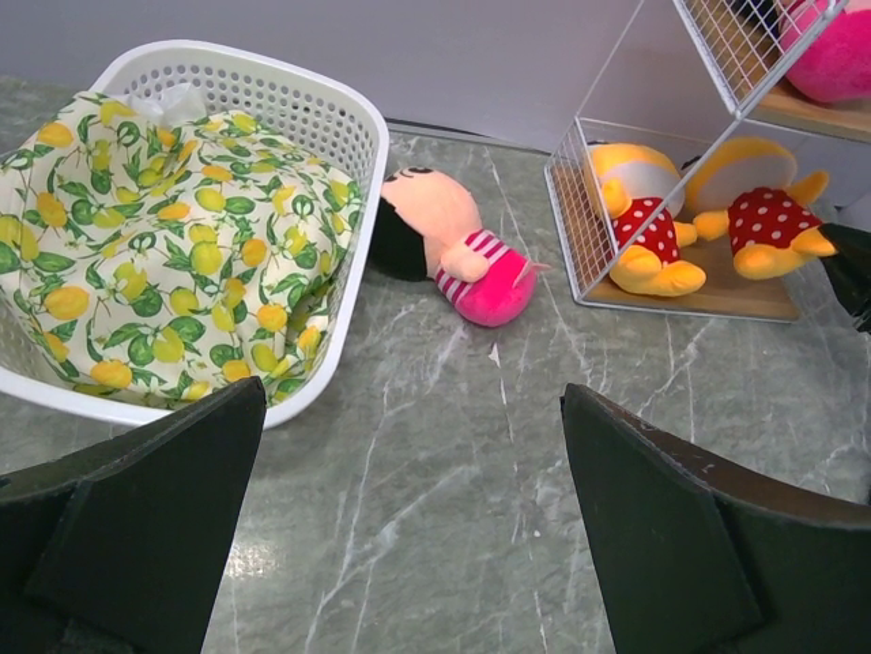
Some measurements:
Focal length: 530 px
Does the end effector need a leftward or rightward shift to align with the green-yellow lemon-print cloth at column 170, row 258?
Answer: Left.
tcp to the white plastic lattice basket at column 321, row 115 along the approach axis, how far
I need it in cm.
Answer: 41 centimetres.
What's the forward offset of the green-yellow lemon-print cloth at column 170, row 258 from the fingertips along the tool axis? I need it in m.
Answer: 0.18 metres.
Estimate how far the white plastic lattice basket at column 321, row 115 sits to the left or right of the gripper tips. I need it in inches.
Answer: 4 inches to the left.
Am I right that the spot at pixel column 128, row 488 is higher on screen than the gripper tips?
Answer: No.
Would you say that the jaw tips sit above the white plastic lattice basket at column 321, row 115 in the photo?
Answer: No.
